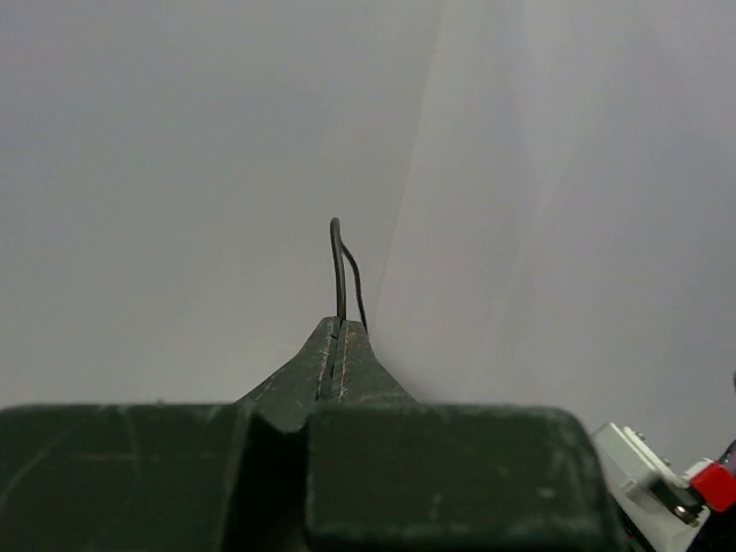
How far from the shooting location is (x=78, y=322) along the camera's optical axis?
48.9 centimetres

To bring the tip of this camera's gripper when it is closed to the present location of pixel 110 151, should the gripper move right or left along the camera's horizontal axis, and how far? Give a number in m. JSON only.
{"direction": "left", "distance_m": 0.235}

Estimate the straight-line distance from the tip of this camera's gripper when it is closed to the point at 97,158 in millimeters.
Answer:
394

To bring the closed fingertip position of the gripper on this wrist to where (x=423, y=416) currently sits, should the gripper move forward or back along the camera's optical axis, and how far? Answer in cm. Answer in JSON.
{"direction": "back", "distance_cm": 11.6}

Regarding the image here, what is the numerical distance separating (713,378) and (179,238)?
27.60 inches

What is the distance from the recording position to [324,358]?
4.23 inches

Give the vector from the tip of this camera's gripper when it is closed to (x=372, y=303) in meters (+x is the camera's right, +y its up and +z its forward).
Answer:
(0.032, -0.030, 0.788)

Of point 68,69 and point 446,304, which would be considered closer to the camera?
point 68,69

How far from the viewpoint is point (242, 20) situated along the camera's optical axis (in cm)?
46.6

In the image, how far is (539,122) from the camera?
63.0 cm

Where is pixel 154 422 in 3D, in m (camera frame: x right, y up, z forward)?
(-0.015, -0.011, 0.034)

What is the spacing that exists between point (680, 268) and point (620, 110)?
214 mm

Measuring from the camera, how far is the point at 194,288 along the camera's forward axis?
0.585 meters

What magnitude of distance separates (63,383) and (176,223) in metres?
0.223

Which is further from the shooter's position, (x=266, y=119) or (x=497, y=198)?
(x=497, y=198)

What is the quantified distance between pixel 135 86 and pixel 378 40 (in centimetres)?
33.9

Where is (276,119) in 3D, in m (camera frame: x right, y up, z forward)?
(-0.102, 0.198, 0.554)

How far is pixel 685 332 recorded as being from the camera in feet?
1.928

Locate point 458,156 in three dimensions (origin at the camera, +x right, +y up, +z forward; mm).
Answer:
(160, 200, 731)

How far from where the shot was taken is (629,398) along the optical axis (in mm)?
662

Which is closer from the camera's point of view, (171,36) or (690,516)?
(690,516)

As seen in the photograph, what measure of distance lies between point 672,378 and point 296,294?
562 millimetres

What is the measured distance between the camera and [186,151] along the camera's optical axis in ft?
1.607

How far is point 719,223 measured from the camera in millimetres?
525

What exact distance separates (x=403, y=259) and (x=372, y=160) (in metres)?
0.221

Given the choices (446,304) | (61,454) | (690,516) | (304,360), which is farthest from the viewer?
(446,304)

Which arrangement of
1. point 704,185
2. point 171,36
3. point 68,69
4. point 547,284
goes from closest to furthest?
1. point 68,69
2. point 171,36
3. point 704,185
4. point 547,284
